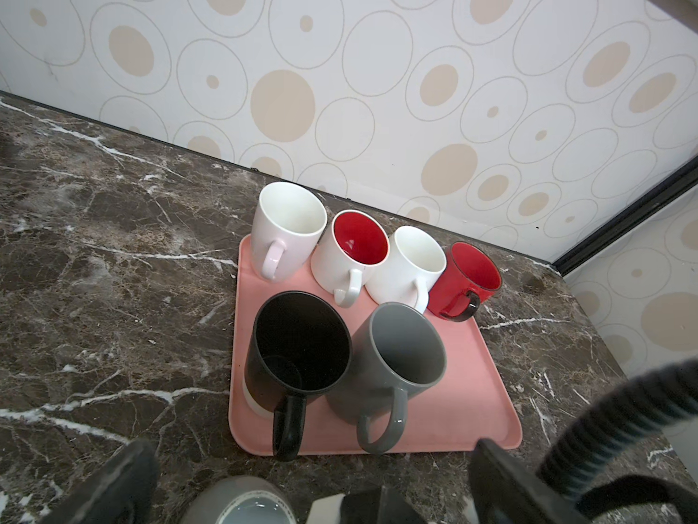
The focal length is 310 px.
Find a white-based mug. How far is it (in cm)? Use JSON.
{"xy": [291, 215], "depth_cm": 39.4}
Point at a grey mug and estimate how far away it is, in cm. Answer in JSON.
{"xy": [409, 338], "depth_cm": 32.3}
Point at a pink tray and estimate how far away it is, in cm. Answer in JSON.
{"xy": [462, 412], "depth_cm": 40.5}
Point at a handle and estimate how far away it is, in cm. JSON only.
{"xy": [385, 443], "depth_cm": 26.0}
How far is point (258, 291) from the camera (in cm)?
39.8
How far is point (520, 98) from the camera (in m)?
0.51
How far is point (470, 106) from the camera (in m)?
0.52
